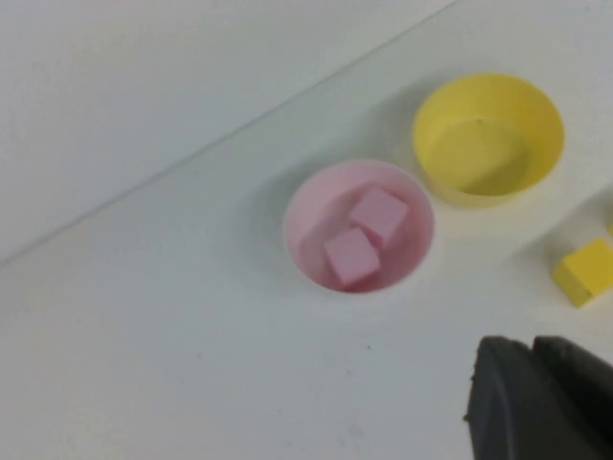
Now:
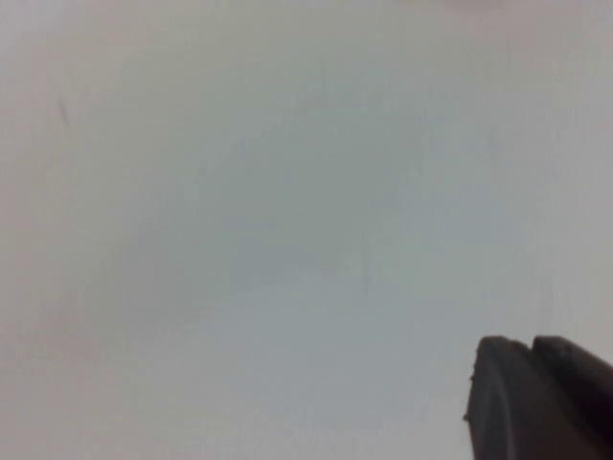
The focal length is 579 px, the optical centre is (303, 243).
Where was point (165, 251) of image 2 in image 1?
out of view
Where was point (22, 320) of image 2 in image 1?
out of view
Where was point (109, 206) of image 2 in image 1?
out of view
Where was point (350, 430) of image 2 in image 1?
out of view
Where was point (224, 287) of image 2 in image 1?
out of view
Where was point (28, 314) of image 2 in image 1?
out of view
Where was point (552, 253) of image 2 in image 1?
out of view
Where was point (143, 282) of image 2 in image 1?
out of view
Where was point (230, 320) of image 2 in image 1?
out of view
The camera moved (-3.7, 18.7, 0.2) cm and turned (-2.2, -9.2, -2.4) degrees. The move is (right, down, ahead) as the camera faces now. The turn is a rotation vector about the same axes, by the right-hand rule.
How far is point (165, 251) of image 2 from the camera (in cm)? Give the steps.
Match in image 1: out of view, so can't triangulate
Depth ~ 46.0 cm
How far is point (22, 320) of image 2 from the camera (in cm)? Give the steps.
Match in image 1: out of view, so can't triangulate
Depth ~ 46.5 cm
